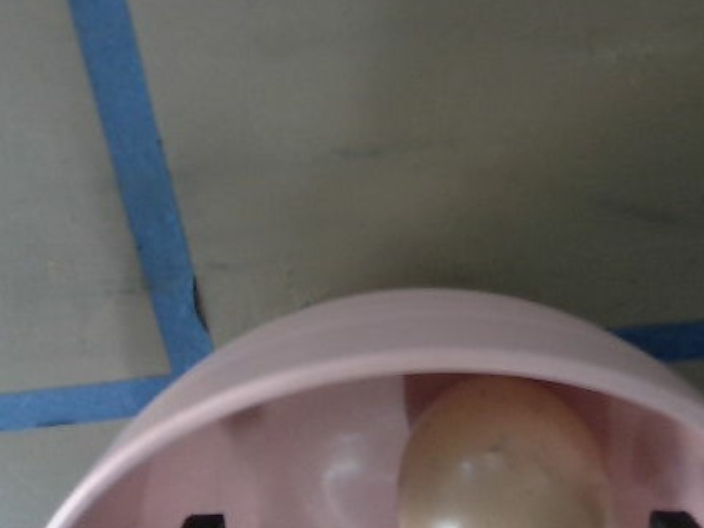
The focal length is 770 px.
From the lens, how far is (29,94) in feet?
0.457

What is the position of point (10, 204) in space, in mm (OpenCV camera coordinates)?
(-65, -11, 149)

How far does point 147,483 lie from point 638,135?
0.361 feet

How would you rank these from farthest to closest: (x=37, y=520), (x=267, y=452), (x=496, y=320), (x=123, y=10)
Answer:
1. (x=37, y=520)
2. (x=267, y=452)
3. (x=123, y=10)
4. (x=496, y=320)

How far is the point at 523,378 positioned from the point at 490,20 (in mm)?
68

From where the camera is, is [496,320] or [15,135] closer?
[496,320]

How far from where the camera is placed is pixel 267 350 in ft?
0.354

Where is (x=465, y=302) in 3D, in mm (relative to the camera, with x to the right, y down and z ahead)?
(17, 6, 117)

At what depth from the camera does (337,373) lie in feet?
0.320

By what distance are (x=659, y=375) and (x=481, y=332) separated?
36 mm

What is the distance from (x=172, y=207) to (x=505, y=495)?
8.2 cm

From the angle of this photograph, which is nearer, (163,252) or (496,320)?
(496,320)

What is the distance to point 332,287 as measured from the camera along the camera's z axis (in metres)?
0.154

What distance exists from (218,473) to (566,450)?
6.8 centimetres

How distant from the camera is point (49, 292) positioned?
15.7 centimetres

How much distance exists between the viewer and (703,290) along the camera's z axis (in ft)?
0.514

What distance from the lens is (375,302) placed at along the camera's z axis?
11.9cm

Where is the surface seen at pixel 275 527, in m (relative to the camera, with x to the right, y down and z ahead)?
(-0.016, 0.056, 0.166)

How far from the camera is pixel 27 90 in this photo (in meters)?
0.139

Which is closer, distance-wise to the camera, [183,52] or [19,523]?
[183,52]

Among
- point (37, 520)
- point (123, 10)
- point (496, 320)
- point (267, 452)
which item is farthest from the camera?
point (37, 520)

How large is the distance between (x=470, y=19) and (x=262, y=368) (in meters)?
0.072

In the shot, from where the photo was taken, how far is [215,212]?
0.485ft
